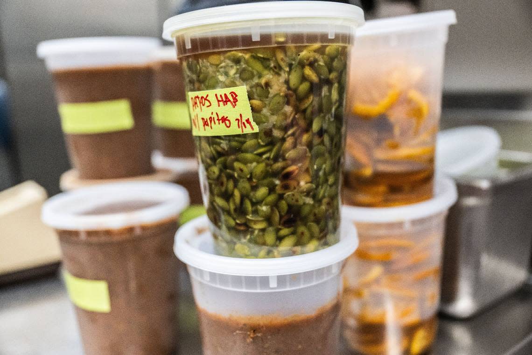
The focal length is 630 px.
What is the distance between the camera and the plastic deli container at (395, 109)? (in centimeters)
Roughly 46.6 centimeters from the viewpoint.
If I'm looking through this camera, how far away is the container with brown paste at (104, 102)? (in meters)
The camera is 0.562 meters from the container with brown paste at (104, 102).
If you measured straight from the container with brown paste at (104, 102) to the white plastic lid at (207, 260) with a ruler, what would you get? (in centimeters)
It comes to 21.4 centimeters.
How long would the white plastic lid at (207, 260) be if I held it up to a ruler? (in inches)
About 4.7 inches, I think.
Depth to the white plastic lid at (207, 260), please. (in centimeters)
The white plastic lid at (207, 260) sits about 42.2 centimeters away.
